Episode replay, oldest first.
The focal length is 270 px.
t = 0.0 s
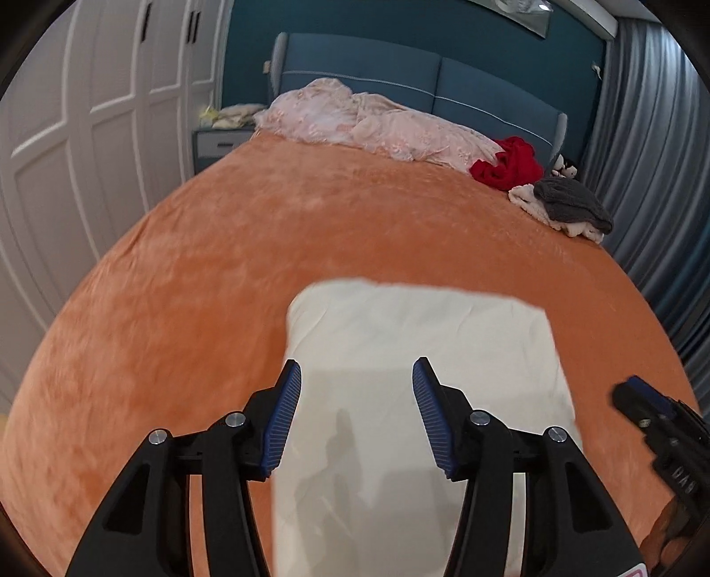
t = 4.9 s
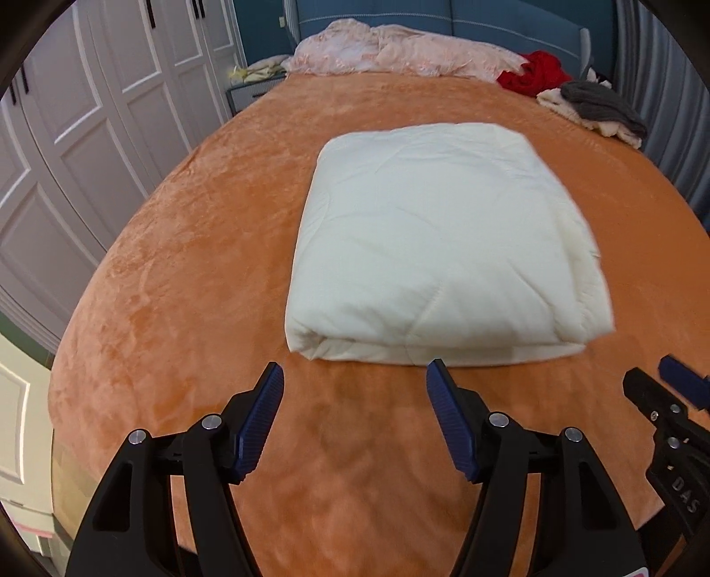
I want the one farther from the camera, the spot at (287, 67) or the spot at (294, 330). the spot at (287, 67)
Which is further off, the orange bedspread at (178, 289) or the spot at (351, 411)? the orange bedspread at (178, 289)
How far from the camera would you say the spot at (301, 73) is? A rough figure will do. ~0.98 m
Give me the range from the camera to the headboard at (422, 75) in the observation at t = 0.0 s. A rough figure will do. ~1.14 m
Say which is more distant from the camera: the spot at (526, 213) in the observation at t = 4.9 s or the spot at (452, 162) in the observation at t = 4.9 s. the spot at (452, 162) in the observation at t = 4.9 s
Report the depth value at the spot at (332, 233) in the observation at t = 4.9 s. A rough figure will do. ~0.20 m
